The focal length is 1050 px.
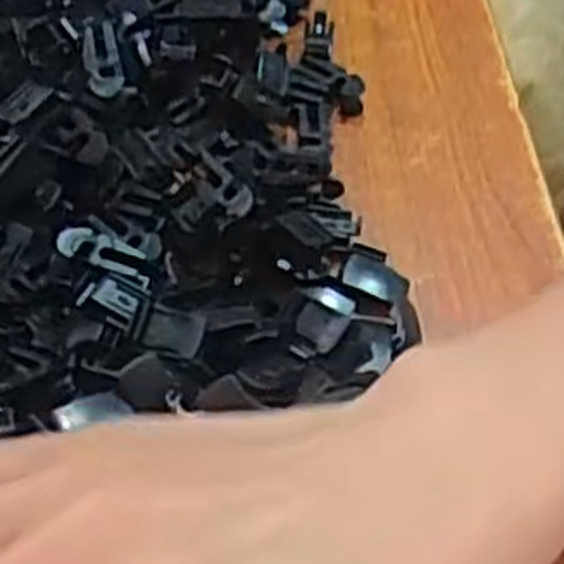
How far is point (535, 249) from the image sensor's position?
1.091ft

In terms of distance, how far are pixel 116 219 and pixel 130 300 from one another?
0.106 feet

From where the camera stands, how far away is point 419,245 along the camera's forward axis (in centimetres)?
33.3

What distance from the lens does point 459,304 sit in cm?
32.3

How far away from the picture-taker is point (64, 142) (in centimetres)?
32.0

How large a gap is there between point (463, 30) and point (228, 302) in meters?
0.16

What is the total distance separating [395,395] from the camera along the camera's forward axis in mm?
218

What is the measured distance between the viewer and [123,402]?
0.929 feet

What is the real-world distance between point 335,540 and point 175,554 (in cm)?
2.8

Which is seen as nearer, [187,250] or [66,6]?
[187,250]

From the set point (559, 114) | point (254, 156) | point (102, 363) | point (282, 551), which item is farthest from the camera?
point (559, 114)

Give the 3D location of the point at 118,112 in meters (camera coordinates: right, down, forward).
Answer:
(-0.052, -0.054, 0.336)

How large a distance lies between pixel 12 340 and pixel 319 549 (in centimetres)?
13.4

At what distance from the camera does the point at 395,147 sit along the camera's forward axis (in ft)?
1.18

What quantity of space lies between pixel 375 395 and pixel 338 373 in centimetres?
7.2

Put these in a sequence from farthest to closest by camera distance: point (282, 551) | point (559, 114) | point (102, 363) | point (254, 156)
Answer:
point (559, 114), point (254, 156), point (102, 363), point (282, 551)

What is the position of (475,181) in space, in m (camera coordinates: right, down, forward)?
(0.065, -0.034, 0.350)

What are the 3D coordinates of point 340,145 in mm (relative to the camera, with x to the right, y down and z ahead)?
(20, -47, 356)

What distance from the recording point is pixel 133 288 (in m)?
0.30

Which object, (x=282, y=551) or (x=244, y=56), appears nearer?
(x=282, y=551)

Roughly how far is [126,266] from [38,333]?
0.03 metres

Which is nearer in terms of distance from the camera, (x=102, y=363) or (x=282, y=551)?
(x=282, y=551)

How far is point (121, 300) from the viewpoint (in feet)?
0.99
